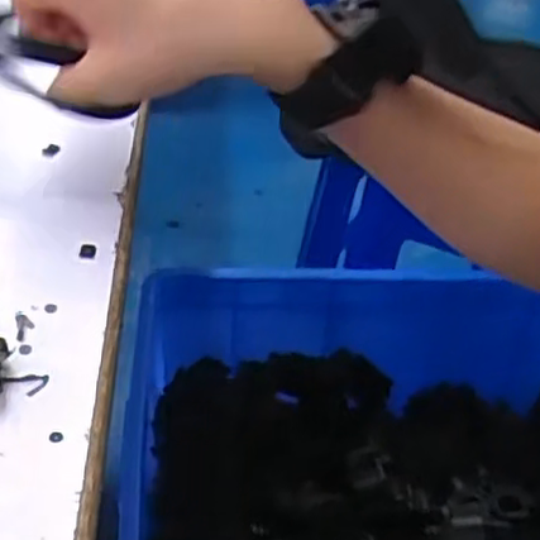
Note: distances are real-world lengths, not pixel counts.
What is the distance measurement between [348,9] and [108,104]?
0.355 ft

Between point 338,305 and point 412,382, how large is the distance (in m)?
0.161

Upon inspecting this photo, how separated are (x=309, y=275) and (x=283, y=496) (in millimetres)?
254

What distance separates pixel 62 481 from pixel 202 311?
0.726 m

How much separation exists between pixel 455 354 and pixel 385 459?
180 mm

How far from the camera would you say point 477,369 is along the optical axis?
3.602ft

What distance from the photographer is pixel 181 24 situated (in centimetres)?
37.0

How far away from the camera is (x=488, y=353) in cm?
109.1

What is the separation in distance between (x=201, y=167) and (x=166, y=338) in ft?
1.564

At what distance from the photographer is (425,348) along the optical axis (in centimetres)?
107.4

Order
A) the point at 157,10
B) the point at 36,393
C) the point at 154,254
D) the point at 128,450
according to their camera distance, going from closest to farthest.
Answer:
the point at 36,393
the point at 157,10
the point at 128,450
the point at 154,254

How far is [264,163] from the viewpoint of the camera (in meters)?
1.416

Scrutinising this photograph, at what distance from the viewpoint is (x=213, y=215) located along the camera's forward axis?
4.984 ft

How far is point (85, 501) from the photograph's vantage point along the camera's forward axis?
0.267m

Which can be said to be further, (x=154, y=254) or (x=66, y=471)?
(x=154, y=254)

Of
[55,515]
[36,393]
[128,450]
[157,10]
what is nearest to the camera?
[55,515]

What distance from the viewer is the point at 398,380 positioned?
42.65 inches

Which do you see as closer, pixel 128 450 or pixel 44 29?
pixel 44 29

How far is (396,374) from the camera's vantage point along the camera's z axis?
108.0cm

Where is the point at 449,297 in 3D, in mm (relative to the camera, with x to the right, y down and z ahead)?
(215, 35, 1043)

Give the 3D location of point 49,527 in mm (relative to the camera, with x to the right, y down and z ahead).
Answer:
(-68, 80, 256)

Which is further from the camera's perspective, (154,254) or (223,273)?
(154,254)

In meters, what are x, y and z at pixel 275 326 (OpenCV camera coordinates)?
(0.006, 0.067, 1.007)
